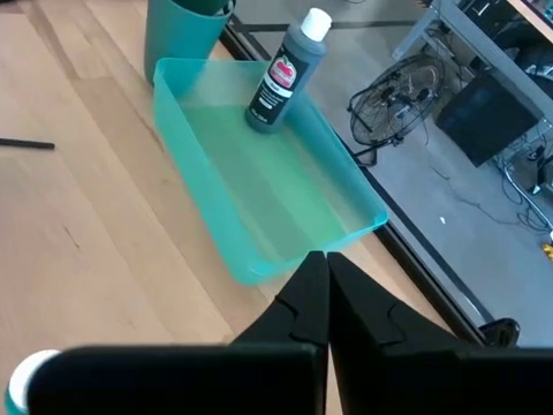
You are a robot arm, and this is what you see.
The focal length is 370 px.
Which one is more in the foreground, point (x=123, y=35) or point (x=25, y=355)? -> point (x=25, y=355)
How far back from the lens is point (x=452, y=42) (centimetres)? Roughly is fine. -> 302
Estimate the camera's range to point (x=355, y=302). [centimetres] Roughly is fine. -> 7
